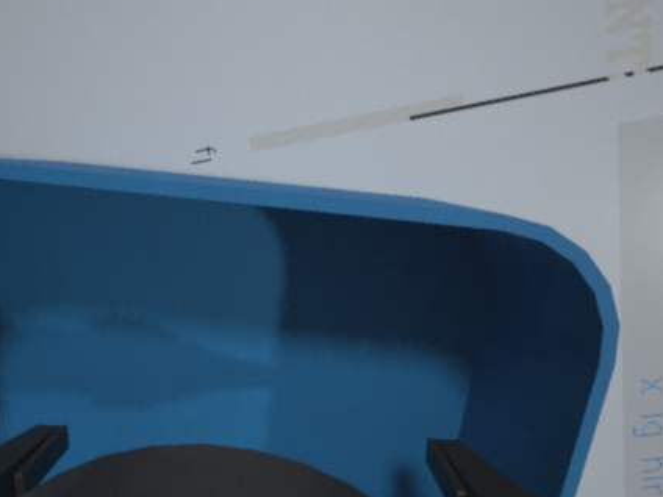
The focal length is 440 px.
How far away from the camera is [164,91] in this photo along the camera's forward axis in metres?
0.14

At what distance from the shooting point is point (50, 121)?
5.42 inches

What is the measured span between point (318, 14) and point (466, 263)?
0.301 feet

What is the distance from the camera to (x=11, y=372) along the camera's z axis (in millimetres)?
148

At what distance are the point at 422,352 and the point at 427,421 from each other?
0.088 feet

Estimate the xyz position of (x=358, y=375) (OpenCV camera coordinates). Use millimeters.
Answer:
(9, 46, 157)

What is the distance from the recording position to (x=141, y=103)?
0.14 m

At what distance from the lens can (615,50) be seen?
0.485 feet

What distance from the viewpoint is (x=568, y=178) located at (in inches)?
6.04

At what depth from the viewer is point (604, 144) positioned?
152 millimetres

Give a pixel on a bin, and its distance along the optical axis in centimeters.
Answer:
[200, 327], 15.0 centimeters

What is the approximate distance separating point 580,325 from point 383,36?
0.322ft

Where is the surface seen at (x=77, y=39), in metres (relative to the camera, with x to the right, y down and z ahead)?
(-0.082, -0.067, 0.135)

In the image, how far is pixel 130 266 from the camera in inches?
5.69
